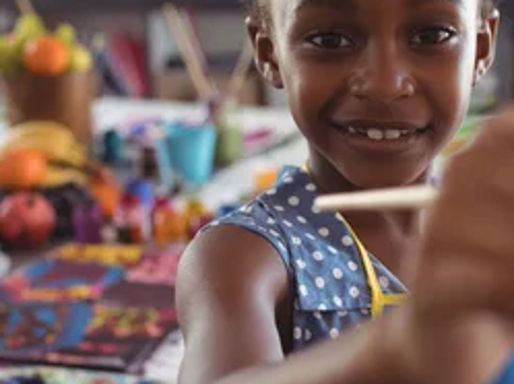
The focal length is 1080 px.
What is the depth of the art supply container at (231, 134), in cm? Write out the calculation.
Edges: (223, 100), (225, 167)
Actual size ≈ 13.1 cm
Size in pixels = √((225 − 223)² + (167 − 100)²) = 67 px
Depth = focal length × actual size / size in pixels = 1080 × 13.1 / 67 = 211.2 cm
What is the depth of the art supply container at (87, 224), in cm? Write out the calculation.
Edges: (87, 200), (87, 243)
Actual size ≈ 6.6 cm
Size in pixels = 243 − 200 = 43 px
Depth = focal length × actual size / size in pixels = 1080 × 6.6 / 43 = 165.8 cm
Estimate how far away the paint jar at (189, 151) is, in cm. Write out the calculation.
Edges: (190, 123), (190, 188)
Actual size ≈ 11.7 cm
Size in pixels = 188 − 123 = 65 px
Depth = focal length × actual size / size in pixels = 1080 × 11.7 / 65 = 194.4 cm
